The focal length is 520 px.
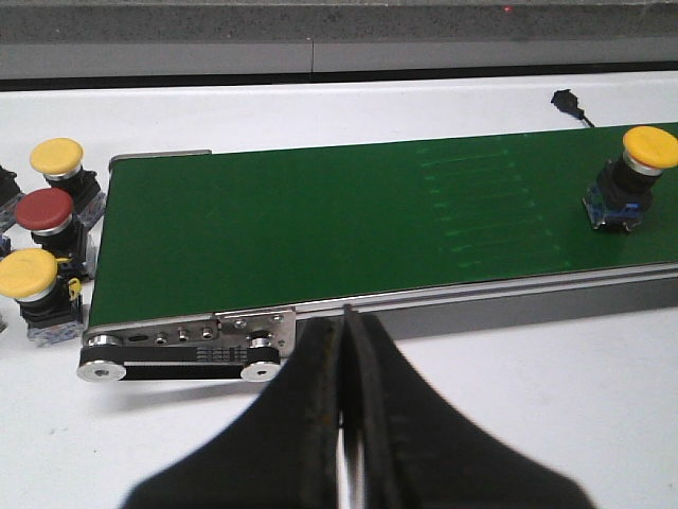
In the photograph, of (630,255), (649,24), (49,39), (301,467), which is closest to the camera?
(301,467)

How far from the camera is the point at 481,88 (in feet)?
2.061

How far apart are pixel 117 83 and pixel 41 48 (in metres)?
0.076

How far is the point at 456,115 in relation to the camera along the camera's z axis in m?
0.594

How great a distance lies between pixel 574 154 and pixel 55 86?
0.533 m

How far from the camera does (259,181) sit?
41.5 centimetres

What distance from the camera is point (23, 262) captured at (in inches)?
13.62

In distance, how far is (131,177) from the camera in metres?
0.406

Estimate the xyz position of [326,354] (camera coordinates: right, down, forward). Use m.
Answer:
(-0.002, 0.021, 0.092)

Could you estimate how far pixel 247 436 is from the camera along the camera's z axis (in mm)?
67

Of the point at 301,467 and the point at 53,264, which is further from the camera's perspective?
the point at 53,264

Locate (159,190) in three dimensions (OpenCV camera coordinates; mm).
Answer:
(-138, -33, 401)

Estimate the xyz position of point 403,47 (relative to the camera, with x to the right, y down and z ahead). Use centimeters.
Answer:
(7.2, -21.2, 59.9)

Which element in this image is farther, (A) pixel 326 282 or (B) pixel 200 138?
(B) pixel 200 138

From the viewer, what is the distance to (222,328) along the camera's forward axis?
343 mm

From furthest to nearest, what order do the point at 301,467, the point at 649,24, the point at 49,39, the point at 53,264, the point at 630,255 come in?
the point at 649,24 → the point at 49,39 → the point at 630,255 → the point at 53,264 → the point at 301,467

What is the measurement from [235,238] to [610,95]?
1.662 feet

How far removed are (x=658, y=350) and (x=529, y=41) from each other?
0.377 meters

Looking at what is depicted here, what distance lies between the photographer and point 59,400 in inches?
14.37

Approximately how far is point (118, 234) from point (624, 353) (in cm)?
39.7

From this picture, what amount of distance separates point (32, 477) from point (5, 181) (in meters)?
0.236

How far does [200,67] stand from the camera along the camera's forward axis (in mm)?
584
